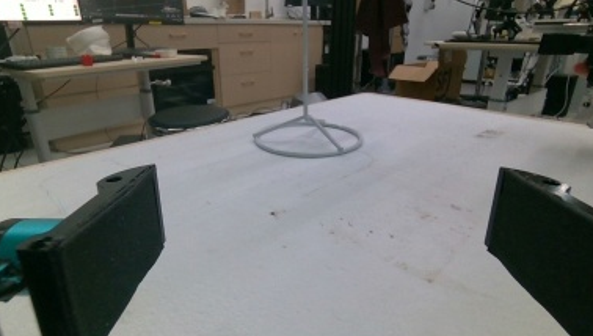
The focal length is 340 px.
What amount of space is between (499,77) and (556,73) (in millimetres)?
1170

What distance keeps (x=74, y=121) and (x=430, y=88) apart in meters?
2.048

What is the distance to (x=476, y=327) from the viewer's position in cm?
16.9

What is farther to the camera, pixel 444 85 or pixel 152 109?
pixel 444 85

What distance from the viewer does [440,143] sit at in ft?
1.405

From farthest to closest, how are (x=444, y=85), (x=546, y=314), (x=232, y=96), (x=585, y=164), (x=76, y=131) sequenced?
(x=232, y=96)
(x=444, y=85)
(x=76, y=131)
(x=585, y=164)
(x=546, y=314)

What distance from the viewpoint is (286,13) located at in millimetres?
3363

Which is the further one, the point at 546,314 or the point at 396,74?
the point at 396,74

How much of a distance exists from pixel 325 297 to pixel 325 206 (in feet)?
0.329

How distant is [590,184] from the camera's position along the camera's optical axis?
0.321m

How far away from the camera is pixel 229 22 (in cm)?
272.1

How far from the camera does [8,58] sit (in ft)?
4.514

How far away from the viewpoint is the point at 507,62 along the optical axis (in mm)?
1751

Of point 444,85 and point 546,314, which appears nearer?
point 546,314

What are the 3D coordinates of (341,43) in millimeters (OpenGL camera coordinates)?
(253, 708, -1924)

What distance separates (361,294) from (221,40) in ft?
9.327

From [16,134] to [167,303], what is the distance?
2684 mm

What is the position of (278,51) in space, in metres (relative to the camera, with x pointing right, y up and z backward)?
(-0.167, 1.073, -3.102)

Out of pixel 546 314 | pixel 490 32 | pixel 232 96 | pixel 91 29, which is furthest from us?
pixel 232 96

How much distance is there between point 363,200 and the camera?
0.289 meters

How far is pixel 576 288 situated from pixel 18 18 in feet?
6.039

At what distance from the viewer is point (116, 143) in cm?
234.2

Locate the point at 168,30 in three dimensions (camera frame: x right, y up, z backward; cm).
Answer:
(-93.3, 100.1, -243.9)
